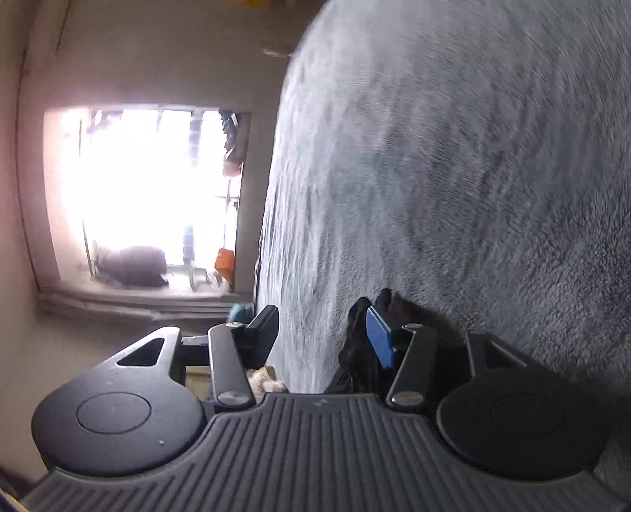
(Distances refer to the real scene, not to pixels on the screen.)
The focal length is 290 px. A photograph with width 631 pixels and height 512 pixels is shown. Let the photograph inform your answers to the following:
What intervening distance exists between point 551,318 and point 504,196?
0.057 meters

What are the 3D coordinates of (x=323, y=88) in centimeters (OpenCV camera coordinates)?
(0.4, -27.7, 43.8)

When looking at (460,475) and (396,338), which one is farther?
(396,338)

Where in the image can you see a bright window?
(150, 189)

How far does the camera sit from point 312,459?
45 millimetres

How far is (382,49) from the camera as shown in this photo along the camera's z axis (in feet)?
0.762

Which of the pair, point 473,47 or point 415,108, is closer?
point 473,47

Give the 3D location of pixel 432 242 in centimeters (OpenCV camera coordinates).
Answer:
(6.6, -0.7, 16.5)

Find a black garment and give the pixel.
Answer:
(361, 347)

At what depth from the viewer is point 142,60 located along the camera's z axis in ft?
4.135

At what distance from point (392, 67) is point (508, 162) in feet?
0.538

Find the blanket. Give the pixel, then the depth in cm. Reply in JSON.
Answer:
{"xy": [453, 166], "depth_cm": 14.7}

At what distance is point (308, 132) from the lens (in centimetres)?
51.7

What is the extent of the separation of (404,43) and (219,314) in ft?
7.239

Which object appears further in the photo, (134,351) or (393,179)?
(393,179)

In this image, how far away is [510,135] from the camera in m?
0.105

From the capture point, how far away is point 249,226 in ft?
6.671

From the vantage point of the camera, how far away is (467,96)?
13.2 centimetres

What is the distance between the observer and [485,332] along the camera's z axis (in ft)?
0.385

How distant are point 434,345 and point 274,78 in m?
1.807
